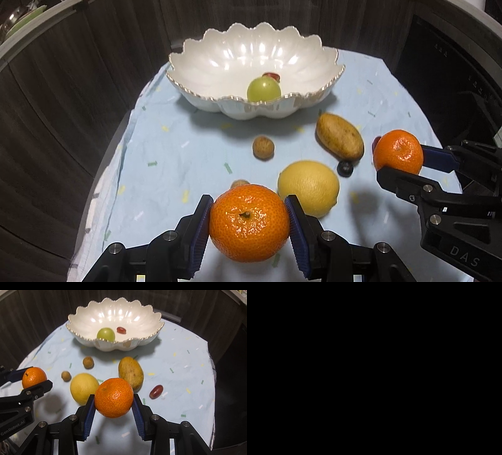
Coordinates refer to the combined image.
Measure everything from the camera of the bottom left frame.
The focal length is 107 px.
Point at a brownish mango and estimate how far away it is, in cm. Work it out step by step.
Position in the image: (130, 372)
Edges: (120, 361), (142, 383)
Span in pixels = √((142 - 120)² + (383 - 361)²) = 31 px
Physical span ≈ 6.4 cm
Distance = focal length × physical span / span in pixels = 107 × 6.4 / 31 = 22.1 cm
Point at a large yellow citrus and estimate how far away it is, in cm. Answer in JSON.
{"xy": [84, 388], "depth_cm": 16.5}
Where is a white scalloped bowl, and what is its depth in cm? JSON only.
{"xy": [157, 330], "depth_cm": 21.6}
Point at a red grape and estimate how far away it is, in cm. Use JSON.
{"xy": [121, 330], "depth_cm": 30.4}
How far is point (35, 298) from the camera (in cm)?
51.3
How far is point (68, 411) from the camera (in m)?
0.184
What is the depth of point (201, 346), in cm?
27.5
